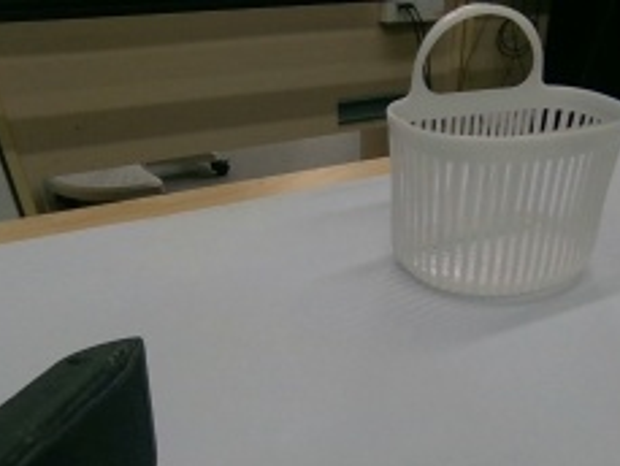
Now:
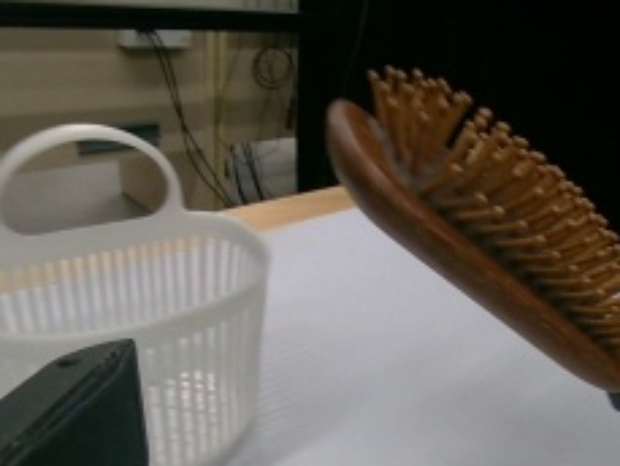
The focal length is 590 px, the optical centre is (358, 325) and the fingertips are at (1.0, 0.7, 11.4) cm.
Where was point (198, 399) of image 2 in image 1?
[544, 243]
